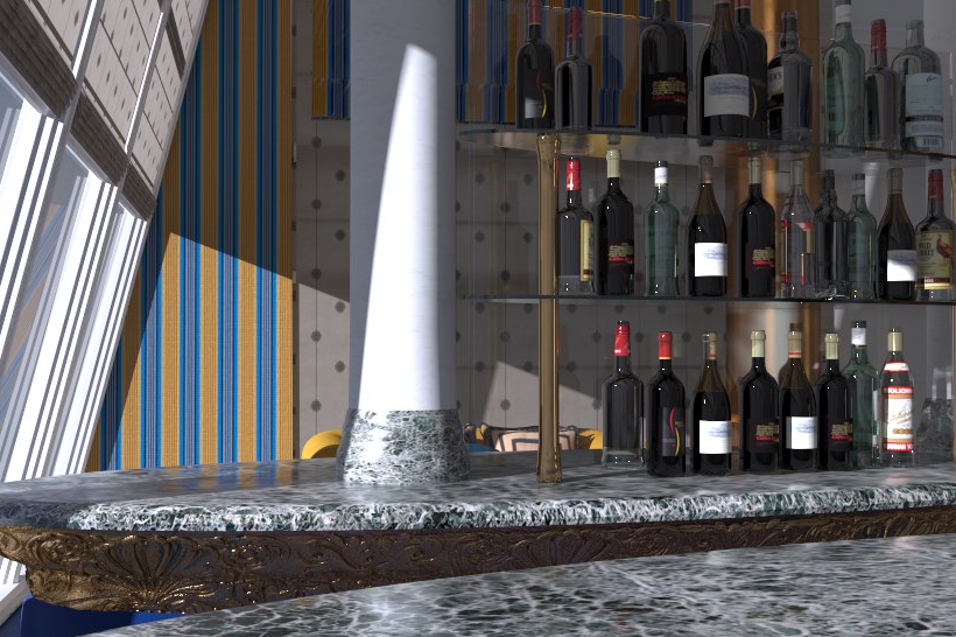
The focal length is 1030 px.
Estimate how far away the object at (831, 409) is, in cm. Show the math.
Endpoints: (830, 333), (836, 470)
True size ≈ 24.6 cm
Apparent size = √((836 - 830)² + (470 - 333)²) = 137 px
Depth = focal length × true size / apparent size = 1030 × 24.6 / 137 = 184.9 cm
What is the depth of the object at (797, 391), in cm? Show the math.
Endpoints: (798, 330), (797, 470)
True size ≈ 24.7 cm
Apparent size = √((798 - 797)² + (470 - 330)²) = 140 px
Depth = focal length × true size / apparent size = 1030 × 24.7 / 140 = 181.7 cm
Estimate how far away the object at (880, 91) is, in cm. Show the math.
Endpoints: (883, 20), (882, 148)
True size ≈ 23.1 cm
Apparent size = √((883 - 882)² + (148 - 20)²) = 128 px
Depth = focal length × true size / apparent size = 1030 × 23.1 / 128 = 185.9 cm
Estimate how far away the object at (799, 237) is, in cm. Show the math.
Endpoints: (796, 159), (796, 297)
True size ≈ 23.8 cm
Apparent size = 297 - 159 = 138 px
Depth = focal length × true size / apparent size = 1030 × 23.8 / 138 = 177.6 cm
